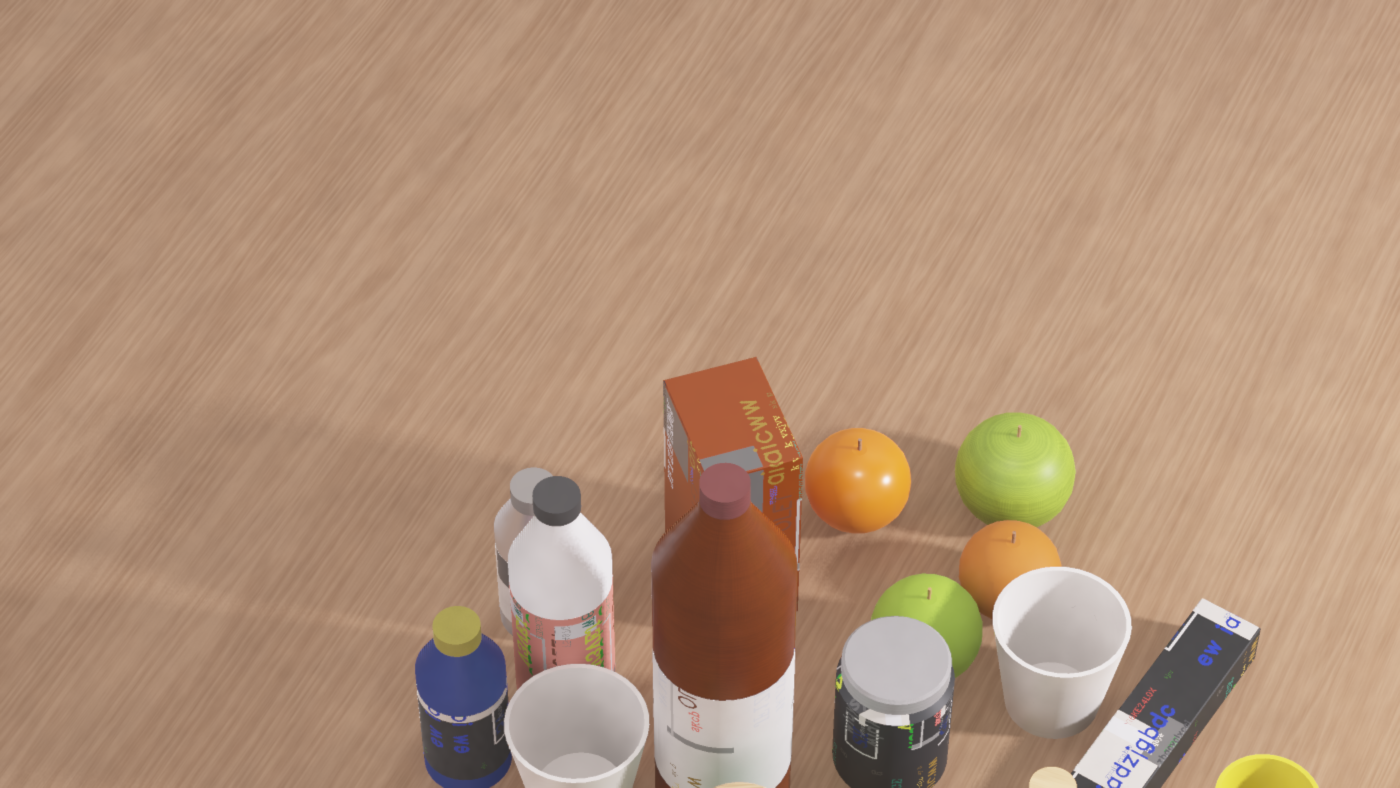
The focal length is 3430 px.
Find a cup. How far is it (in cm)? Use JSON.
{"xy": [577, 728], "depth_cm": 223.0}
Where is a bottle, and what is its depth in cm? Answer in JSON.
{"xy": [462, 703], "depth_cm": 215.2}
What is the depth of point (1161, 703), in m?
2.231
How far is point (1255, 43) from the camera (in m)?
2.687
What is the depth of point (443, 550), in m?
2.359
